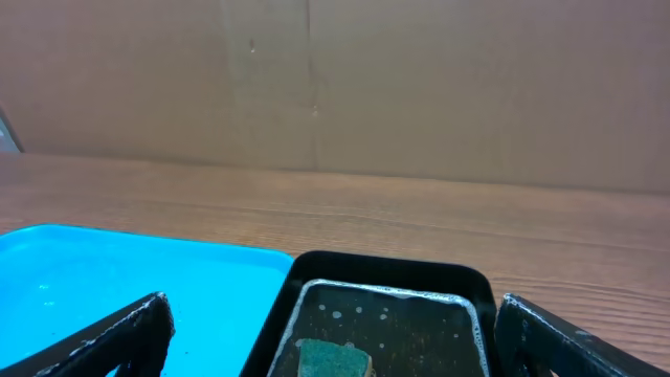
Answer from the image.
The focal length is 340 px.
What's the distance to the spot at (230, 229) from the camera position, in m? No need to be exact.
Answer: roughly 0.48 m
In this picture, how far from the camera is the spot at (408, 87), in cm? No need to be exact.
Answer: roughly 55 cm
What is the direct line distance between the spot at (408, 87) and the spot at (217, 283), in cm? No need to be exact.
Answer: roughly 41 cm
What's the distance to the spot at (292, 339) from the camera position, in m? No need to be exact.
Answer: roughly 0.30 m
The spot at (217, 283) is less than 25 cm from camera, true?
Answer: no
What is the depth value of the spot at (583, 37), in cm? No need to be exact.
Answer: roughly 47 cm
